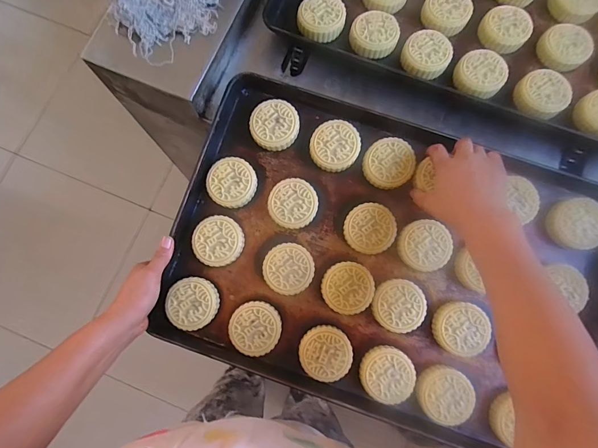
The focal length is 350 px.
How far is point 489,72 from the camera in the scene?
505 millimetres

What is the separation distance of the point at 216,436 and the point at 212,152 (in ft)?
1.198

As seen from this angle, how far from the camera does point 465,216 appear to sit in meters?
0.403

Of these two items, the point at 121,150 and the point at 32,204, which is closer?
the point at 32,204

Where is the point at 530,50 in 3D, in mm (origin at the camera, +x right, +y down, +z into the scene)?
(357, -268, 545)

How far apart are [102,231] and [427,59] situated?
1640 millimetres

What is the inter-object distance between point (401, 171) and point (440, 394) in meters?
0.306

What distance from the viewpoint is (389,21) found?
52.5cm

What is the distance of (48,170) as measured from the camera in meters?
1.439

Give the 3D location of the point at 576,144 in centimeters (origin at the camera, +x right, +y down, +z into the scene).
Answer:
(41.3, -11.8, 52.5)

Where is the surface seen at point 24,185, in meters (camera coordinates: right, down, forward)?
(-1.113, -0.155, 1.400)

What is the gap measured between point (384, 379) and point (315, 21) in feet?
1.704

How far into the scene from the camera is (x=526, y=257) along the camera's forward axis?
1.113 feet

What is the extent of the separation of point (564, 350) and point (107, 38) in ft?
2.129

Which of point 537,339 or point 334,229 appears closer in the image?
point 537,339

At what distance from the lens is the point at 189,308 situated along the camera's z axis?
1.566 feet

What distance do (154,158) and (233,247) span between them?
4.686 ft

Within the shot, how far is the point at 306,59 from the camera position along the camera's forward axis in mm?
562

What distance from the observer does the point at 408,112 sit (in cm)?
54.2

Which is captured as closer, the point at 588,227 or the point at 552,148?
the point at 588,227

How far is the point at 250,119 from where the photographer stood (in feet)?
1.672

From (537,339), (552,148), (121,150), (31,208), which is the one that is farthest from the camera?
(121,150)

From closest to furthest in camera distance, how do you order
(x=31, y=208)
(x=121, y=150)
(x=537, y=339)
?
(x=537, y=339)
(x=31, y=208)
(x=121, y=150)
